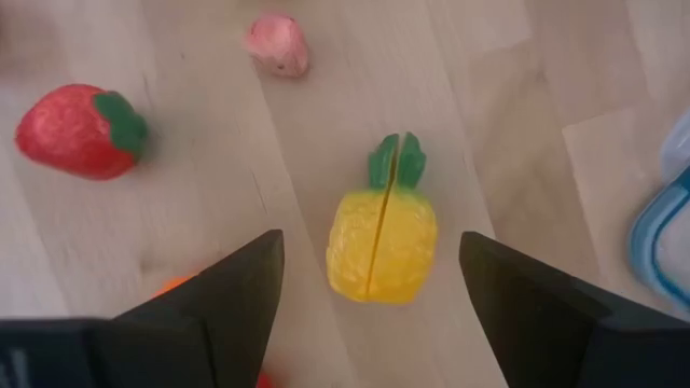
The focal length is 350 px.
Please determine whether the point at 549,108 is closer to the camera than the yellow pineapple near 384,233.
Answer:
No.
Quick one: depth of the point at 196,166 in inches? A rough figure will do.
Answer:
7 in.
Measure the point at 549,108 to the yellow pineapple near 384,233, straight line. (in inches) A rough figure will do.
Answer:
4 in.
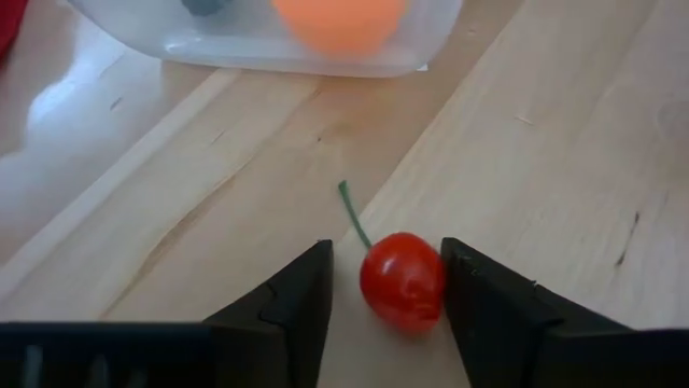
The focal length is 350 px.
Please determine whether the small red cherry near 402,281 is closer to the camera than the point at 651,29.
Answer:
Yes.
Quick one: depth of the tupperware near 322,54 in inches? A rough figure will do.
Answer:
5 in.
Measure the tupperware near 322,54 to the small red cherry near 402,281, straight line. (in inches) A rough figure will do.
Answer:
4 in.
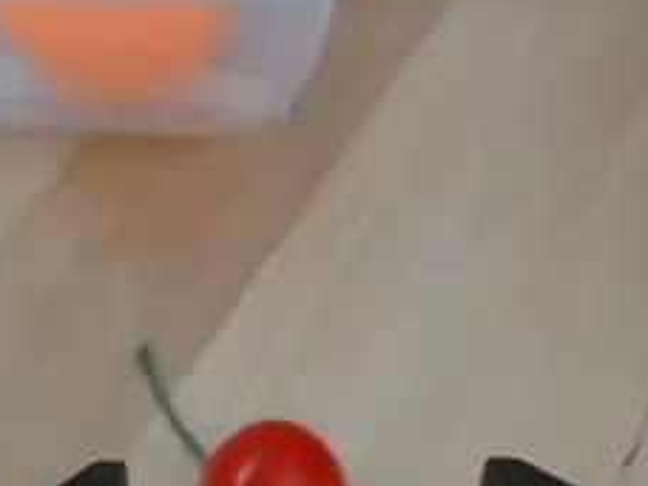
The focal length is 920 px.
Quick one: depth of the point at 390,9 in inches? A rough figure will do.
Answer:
9 in.
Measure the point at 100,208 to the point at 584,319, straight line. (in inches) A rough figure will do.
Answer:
4 in.
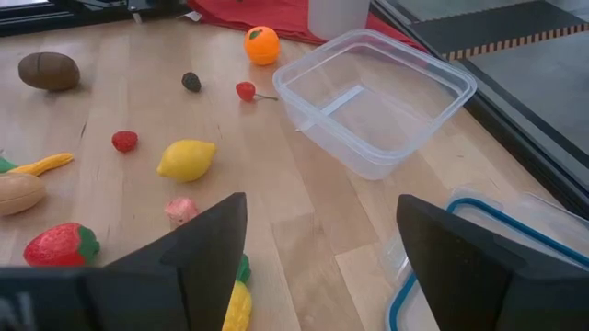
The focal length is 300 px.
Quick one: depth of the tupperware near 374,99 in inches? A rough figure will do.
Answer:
16 in.
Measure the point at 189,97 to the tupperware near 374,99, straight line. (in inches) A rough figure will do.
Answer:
10 in.
